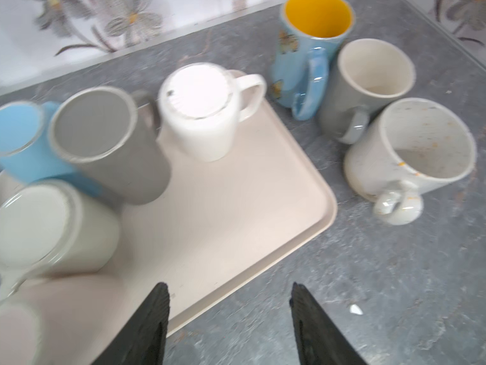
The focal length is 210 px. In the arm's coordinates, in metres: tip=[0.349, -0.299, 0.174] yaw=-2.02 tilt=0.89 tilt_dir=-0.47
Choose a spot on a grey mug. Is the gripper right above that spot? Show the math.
Grey mug: at (104, 127)
Spot straight below the gripper: (226, 283)
Error right in the picture ≈ -0.107 m
Error up in the picture ≈ 0.118 m
Picture right, in the arm's axes = (cos(yaw), sin(yaw)) = (cos(-2.02), sin(-2.02)) = (-0.434, -0.901)
Picture up, in the arm's axes = (-sin(yaw), cos(yaw)) = (0.901, -0.434)
Move = error right × picture right + error up × picture up = -0.107 × (-0.434, -0.901) + 0.118 × (0.901, -0.434) = (0.153, 0.045) m
New position = tip + move = (0.349, -0.299) + (0.153, 0.045) = (0.502, -0.254) m
Length of the move = √(0.153² + 0.045²) = 0.159 m
Lined up (within 0.02 m)? 0.159 ≥ 0.02, so no
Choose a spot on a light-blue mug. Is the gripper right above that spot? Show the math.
Light-blue mug: at (11, 135)
Spot straight below the gripper: (226, 283)
Error right in the picture ≈ -0.196 m
Error up in the picture ≈ 0.118 m
Picture right, in the arm's axes = (cos(yaw), sin(yaw)) = (cos(-2.02), sin(-2.02)) = (-0.434, -0.901)
Picture up, in the arm's axes = (-sin(yaw), cos(yaw)) = (0.901, -0.434)
Move = error right × picture right + error up × picture up = -0.196 × (-0.434, -0.901) + 0.118 × (0.901, -0.434) = (0.191, 0.125) m
New position = tip + move = (0.349, -0.299) + (0.191, 0.125) = (0.540, -0.174) m
Length of the move = √(0.191² + 0.125²) = 0.228 m
Lined up (within 0.02 m)? 0.228 ≥ 0.02, so no
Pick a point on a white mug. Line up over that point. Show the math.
White mug: at (413, 153)
Spot straight below the gripper: (226, 283)
Error right in the picture ≈ 0.237 m
Error up in the picture ≈ 0.137 m
Picture right, in the arm's axes = (cos(yaw), sin(yaw)) = (cos(-2.02), sin(-2.02)) = (-0.434, -0.901)
Picture up, in the arm's axes = (-sin(yaw), cos(yaw)) = (0.901, -0.434)
Move = error right × picture right + error up × picture up = 0.237 × (-0.434, -0.901) + 0.137 × (0.901, -0.434) = (0.021, -0.273) m
New position = tip + move = (0.349, -0.299) + (0.021, -0.273) = (0.370, -0.572) m
Length of the move = √(0.021² + (-0.273)²) = 0.274 m
Lined up already (within 0.02 m)? 0.274 ≥ 0.02, so no
